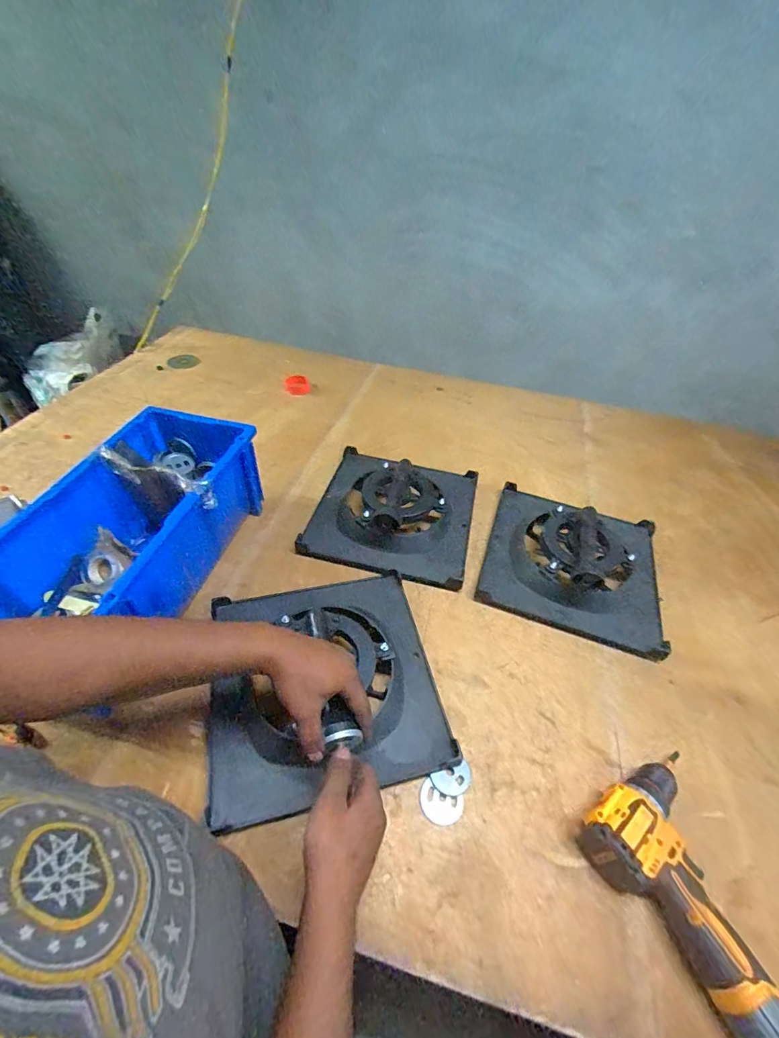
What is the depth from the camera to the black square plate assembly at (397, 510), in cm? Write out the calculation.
Opposite edges: (296, 537), (463, 576)
Real size parallel to the image plane ~ 32.0 cm
Apparent size = sqrt((463 - 296)**2 + (576 - 537)**2) = 171 px
Focal length ~ 410 px
Distance from the camera = focal length * real size / apparent size = 410 * 32.0 / 171 = 76.7 cm
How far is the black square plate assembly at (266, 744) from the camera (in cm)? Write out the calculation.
Opposite edges: (301, 589), (299, 814)
Real size parallel to the image plane ~ 29.3 cm
Apparent size = sqrt((301 - 299)**2 + (814 - 589)**2) = 225 px
Distance from the camera = focal length * real size / apparent size = 410 * 29.3 / 225 = 53.4 cm
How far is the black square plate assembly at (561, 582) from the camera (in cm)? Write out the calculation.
Opposite edges: (475, 591), (669, 645)
Real size parallel to the image plane ~ 34.9 cm
Apparent size = sqrt((669 - 475)**2 + (645 - 591)**2) = 201 px
Distance from the camera = focal length * real size / apparent size = 410 * 34.9 / 201 = 71.2 cm
